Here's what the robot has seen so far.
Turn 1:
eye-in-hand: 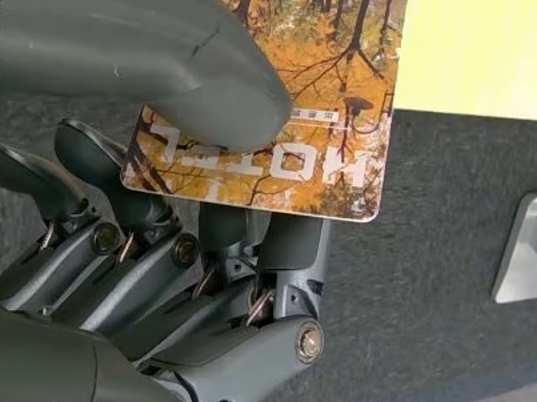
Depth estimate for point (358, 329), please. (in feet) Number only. 4.6
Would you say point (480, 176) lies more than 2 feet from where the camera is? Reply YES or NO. YES
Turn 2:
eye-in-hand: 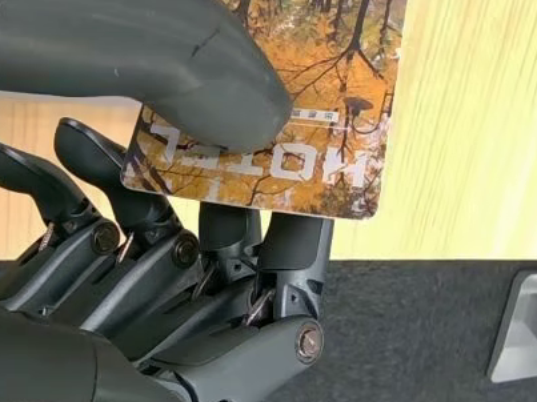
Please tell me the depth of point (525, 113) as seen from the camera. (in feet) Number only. 1.0
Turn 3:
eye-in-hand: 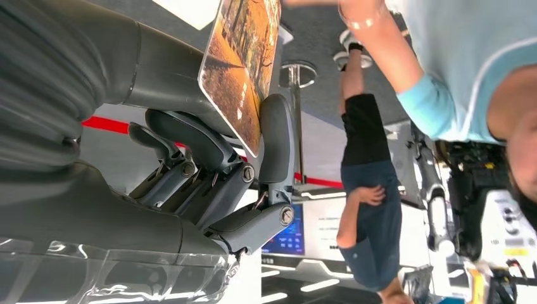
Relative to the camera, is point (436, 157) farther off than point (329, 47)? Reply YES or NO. NO
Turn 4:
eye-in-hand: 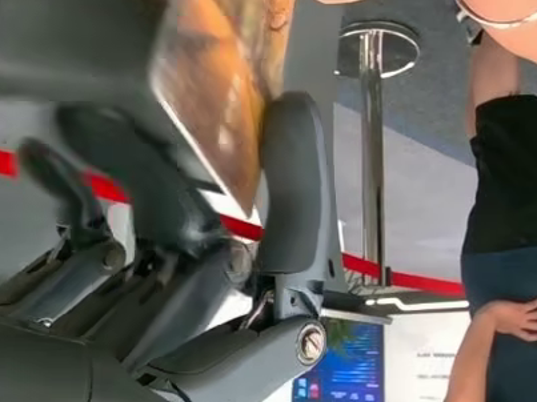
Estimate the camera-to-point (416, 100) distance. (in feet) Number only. 8.1
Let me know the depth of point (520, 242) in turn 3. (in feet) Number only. 4.2
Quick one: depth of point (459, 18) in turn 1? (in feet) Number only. 1.0
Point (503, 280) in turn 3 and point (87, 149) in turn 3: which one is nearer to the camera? point (503, 280) in turn 3
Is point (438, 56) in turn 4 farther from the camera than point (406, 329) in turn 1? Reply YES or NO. YES
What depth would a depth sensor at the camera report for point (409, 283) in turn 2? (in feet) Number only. 4.3
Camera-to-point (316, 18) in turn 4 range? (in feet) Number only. 5.3
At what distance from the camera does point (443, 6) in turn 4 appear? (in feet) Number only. 6.0
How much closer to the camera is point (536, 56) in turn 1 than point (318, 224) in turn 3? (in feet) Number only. 22.6
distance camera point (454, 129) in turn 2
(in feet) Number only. 1.0
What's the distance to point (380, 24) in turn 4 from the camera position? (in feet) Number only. 6.4
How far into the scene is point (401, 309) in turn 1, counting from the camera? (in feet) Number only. 4.8
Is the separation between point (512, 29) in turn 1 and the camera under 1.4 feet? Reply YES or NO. YES
